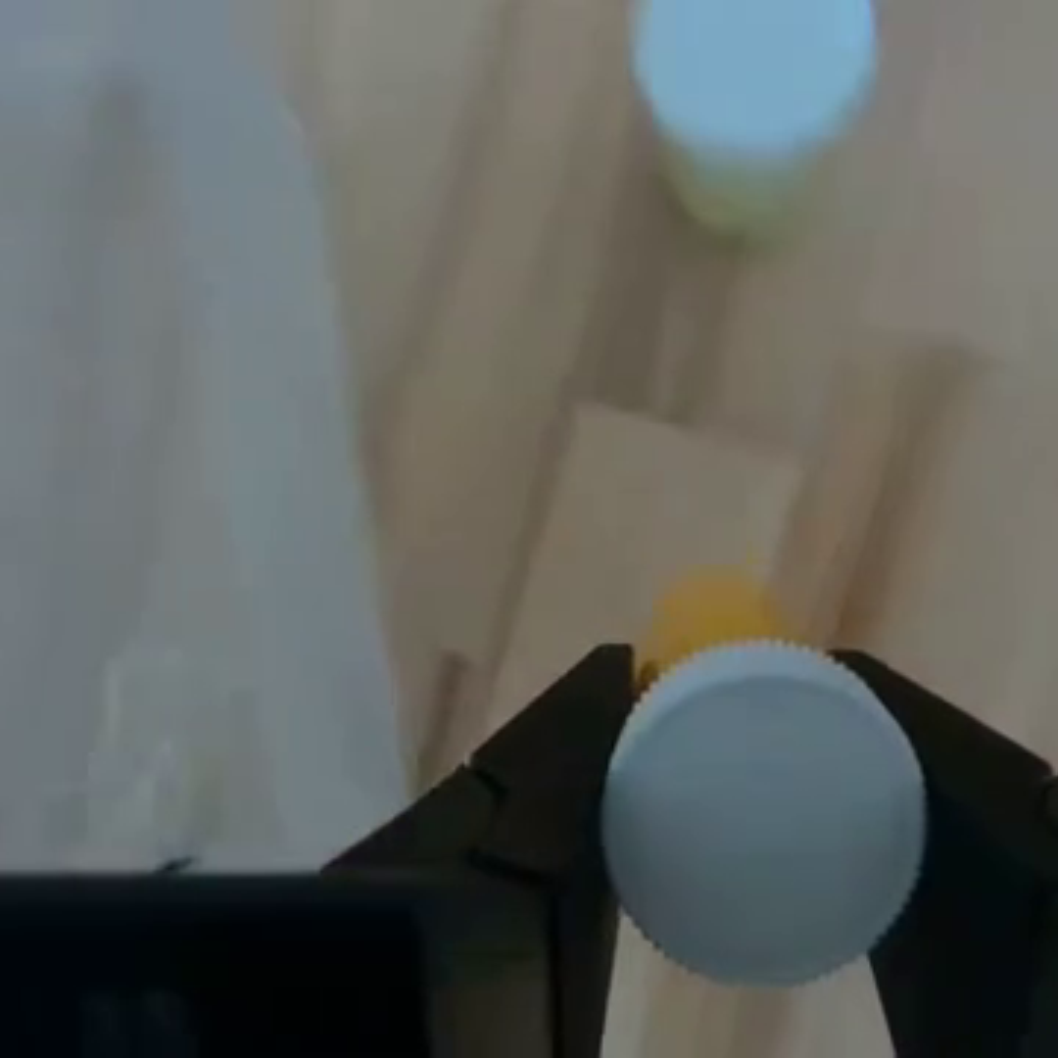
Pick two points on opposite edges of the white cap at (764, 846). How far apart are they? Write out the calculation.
Real span ≈ 2.7 cm
Endpoints: (764, 645), (764, 983)
Apparent span = 983 - 645 = 338 px
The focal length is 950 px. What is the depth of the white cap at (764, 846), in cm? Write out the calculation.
Distance = focal length * real span / apparent span = 950 * 2.7 / 338 = 7.6 cm
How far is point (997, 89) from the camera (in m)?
0.161
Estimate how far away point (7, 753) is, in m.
0.177
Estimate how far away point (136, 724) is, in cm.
17.6
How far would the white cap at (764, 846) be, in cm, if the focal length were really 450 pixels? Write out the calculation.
Distance = focal length * real span / apparent span = 450 * 2.7 / 338 = 3.6 cm
